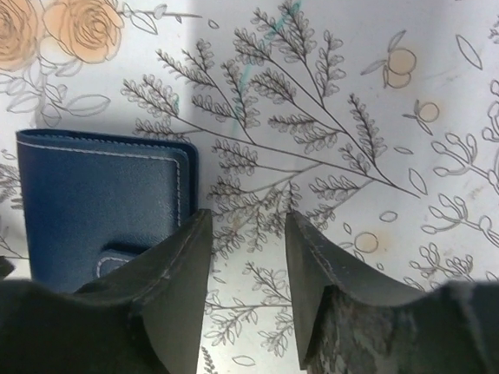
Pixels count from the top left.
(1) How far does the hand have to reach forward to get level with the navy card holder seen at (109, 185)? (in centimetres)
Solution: 0.5 cm
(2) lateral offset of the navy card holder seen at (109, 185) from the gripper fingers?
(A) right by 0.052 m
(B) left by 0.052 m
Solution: (B)
